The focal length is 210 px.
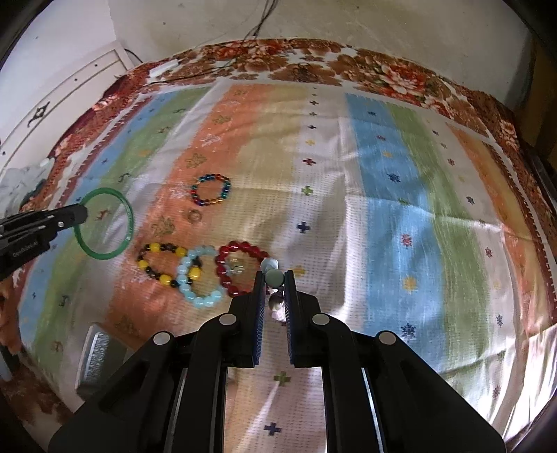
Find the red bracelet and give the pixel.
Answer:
(240, 268)

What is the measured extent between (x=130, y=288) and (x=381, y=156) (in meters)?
0.44

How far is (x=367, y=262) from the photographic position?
233 millimetres

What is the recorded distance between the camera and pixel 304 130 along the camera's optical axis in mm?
375

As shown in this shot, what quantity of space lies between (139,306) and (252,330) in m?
0.22

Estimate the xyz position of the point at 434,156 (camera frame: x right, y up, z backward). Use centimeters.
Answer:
(33.9, 15.4, -35.1)

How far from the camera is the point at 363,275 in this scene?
8.91 inches

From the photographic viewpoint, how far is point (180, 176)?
12.73 inches

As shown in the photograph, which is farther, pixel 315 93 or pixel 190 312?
pixel 315 93

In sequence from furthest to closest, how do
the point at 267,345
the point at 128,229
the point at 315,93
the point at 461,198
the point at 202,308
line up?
the point at 315,93 → the point at 461,198 → the point at 128,229 → the point at 202,308 → the point at 267,345

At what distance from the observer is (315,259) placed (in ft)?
0.78

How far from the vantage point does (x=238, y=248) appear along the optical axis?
248 millimetres

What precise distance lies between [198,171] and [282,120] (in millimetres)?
199

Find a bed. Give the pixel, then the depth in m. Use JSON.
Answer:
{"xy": [400, 181], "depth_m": 0.300}

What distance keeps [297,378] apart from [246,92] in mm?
599

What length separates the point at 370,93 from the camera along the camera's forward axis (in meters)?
0.50

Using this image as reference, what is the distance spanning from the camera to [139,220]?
275 millimetres

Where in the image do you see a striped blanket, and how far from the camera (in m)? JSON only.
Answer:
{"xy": [390, 223], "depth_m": 0.256}

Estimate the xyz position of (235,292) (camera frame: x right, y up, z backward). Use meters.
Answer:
(-0.045, -0.067, -0.214)

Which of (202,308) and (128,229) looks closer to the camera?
(202,308)
